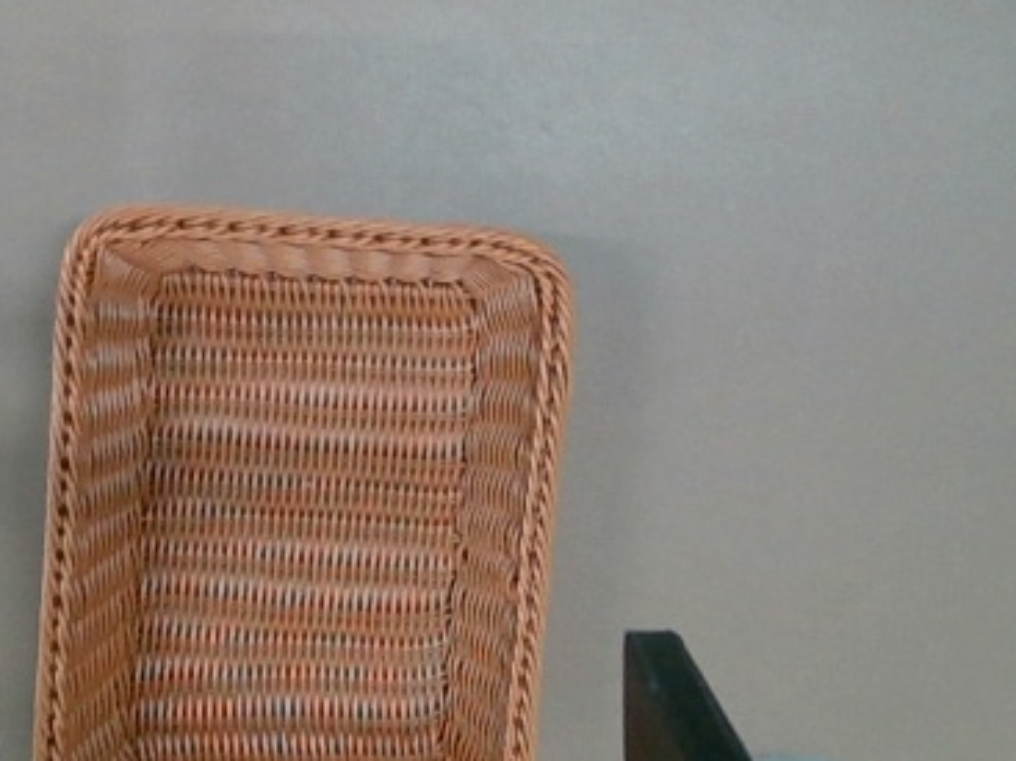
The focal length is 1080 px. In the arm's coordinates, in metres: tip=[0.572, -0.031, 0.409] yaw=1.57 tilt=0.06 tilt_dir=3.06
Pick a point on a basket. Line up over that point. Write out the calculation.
Basket: at (308, 410)
Going straight down, the gripper lands at: (349, 332)
Gap right in the image ≈ -0.022 m
Gap up in the image ≈ -0.042 m
Image right, in the arm's axes = (cos(yaw), sin(yaw)) = (cos(1.57), sin(1.57)) = (0.001, 1.000)
Image up, in the arm's axes = (-sin(yaw), cos(yaw)) = (-1.000, 0.001)
Move = gap right × image right + gap up × image up = -0.022 × (0.001, 1.000) + (-0.042) × (-1.000, 0.001) = (0.042, -0.022) m
Target = tip + move = (0.572, -0.031) + (0.042, -0.022) = (0.614, -0.053) m
Distance to move = √(0.042² + (-0.022)²) = 0.047 m
Lined up to begin with (within 0.02 m)? 0.047 ≥ 0.02, so no
